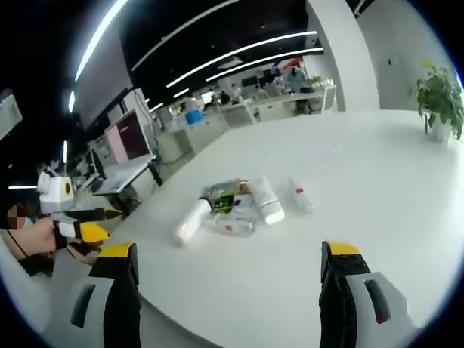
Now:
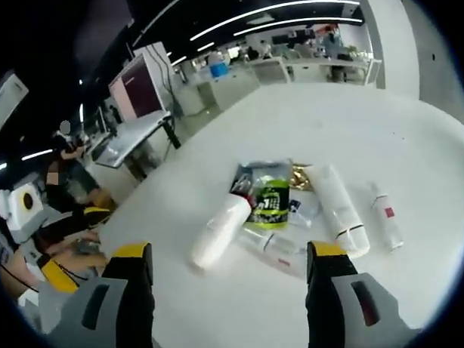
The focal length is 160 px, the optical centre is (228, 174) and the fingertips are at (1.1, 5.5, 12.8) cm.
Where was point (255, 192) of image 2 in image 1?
[213, 199]
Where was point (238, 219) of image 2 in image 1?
[202, 211]
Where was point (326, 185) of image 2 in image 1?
[257, 187]
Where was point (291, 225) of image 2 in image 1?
[234, 211]
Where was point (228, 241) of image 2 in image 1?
[198, 225]
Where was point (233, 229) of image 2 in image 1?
[199, 216]
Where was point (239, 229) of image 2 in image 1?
[204, 218]
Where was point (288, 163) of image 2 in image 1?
[236, 181]
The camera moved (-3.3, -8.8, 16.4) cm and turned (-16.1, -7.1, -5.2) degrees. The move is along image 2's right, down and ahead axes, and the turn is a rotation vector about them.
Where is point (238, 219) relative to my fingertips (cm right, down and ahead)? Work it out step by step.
Same point in image 1: (202, 211)
Lens distortion: small
Without the rotation = (202, 211) rotated by (16.1, 7.1, 5.2) degrees = (221, 164)
Disparity in y = 164 - 219 = -55 px
Pixels from centre = 164 - 174 = -10 px
Depth = (focal length × move down - pixels from centre × move ahead) / disparity = (160 × (-8.8) - (-10) × 16.4) / (-55) = (-1408 - (-164)) / (-55) = -1244 / (-55) = 22.6 cm
Right of the camera ≈ 1.4 cm
Down from the camera ≈ 6.6 cm
From the fingertips = (right, down, depth) - fingertips = (1.4, 6.6, 22.6) - (1.1, 5.5, 12.8) = (0.3, 1.1, 9.8) cm
Would closing now pinch that exact spot? no
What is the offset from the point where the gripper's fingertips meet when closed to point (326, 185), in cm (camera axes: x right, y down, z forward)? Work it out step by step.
Same point in image 1: (257, 187)
Lens distortion: too large to triangulate
Depth ≈ 22.5 cm
Right of the camera ≈ 16.0 cm
Down from the camera ≈ 1.8 cm
From the fingertips = (right, down, depth) - fingertips = (16.0, 1.8, 22.5) - (1.1, 5.5, 12.8) = (14.9, -3.7, 9.7) cm
Would closing now pinch that exact spot? no
